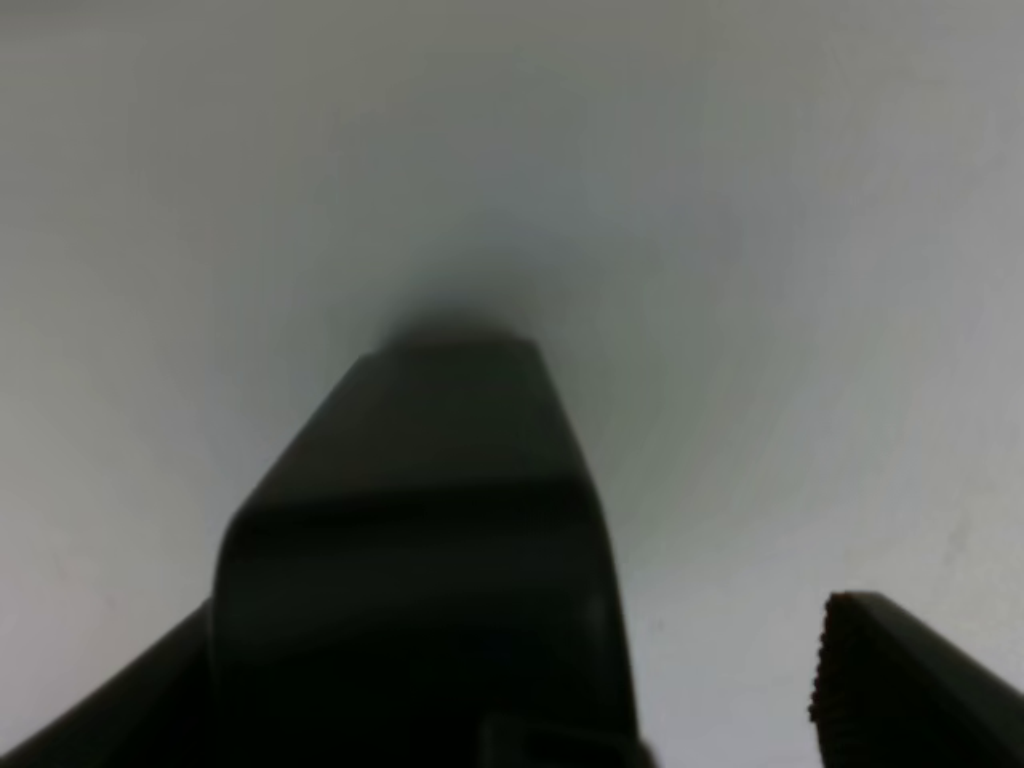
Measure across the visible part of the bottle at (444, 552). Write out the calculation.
Real span ≈ 3.4 cm
Endpoints: (216, 582), (605, 531)
Apparent span = √((605 - 216)² + (582 - 531)²) = 392 px
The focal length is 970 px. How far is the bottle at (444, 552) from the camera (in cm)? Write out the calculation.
Distance from the camera = focal length · real span / apparent span = 970 · 3.4 / 392 = 8.4 cm
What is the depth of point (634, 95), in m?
0.159
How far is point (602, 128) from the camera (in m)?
0.160
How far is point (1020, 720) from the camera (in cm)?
8.1
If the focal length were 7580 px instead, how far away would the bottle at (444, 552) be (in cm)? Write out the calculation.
Distance from the camera = focal length · real span / apparent span = 7580 · 3.4 / 392 = 65.7 cm
